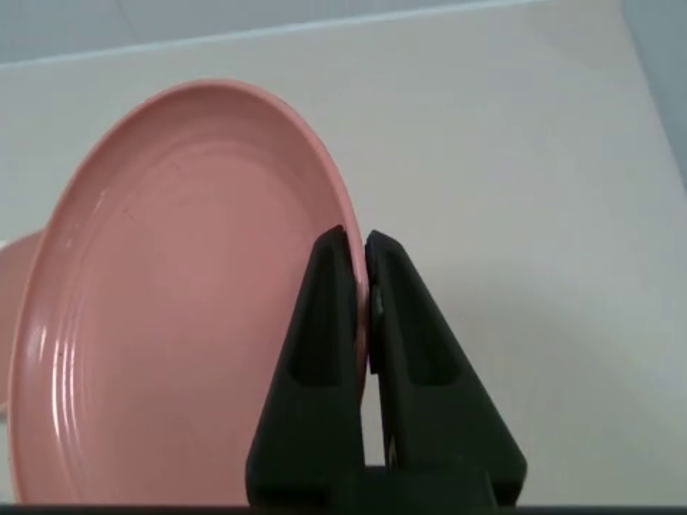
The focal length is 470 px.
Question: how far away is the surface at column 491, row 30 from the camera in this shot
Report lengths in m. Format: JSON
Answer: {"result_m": 0.50}

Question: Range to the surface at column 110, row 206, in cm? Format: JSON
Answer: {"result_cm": 18}

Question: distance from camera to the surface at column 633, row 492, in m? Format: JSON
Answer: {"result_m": 0.22}

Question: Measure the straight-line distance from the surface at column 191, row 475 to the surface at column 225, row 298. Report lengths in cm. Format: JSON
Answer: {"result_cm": 6}

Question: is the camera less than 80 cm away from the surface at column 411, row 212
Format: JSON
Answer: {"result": true}

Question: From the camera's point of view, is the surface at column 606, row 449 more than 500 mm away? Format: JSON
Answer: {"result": false}

